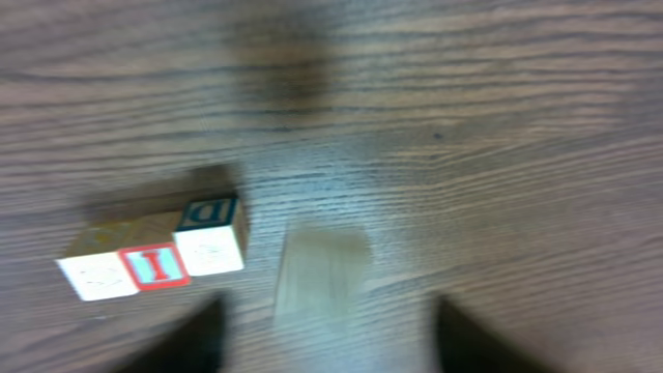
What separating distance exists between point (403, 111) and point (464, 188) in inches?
2.62

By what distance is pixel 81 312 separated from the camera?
8.84 inches

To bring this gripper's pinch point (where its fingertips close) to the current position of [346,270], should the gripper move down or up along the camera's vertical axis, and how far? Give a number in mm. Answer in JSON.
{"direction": "down", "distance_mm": 24}

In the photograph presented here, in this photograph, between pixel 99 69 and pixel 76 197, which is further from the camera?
pixel 76 197

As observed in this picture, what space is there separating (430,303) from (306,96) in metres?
0.119

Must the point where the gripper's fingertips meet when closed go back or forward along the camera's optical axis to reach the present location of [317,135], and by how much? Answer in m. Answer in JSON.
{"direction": "forward", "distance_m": 0.086}

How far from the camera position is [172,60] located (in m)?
0.156

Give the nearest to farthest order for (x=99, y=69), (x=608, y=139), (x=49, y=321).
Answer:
(x=99, y=69) < (x=608, y=139) < (x=49, y=321)

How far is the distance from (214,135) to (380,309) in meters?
0.174

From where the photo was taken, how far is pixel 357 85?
0.559 feet

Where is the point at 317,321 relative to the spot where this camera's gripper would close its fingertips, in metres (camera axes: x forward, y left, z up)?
(0.158, 0.008, -0.068)

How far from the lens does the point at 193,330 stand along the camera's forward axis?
69 millimetres

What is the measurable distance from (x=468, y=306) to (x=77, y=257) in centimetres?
26.2

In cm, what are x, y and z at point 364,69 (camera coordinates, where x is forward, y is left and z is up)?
(16.7, -1.8, 5.7)

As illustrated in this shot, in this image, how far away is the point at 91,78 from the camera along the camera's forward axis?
0.510 feet

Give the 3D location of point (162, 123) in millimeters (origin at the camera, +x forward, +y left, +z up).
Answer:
(169, 84, 31)

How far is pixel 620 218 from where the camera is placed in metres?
0.233

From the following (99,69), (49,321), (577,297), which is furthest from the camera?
(577,297)

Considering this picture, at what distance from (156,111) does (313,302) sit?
0.160m

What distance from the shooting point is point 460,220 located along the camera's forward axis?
8.63 inches

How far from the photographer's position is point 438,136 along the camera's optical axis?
189 mm

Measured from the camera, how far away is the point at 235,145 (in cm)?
17.9

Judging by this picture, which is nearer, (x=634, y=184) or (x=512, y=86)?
(x=512, y=86)

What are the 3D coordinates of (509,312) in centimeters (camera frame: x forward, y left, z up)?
(27.1, -14.7, -10.3)

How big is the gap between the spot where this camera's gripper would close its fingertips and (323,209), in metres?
0.112

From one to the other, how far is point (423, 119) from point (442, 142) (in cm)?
1.9
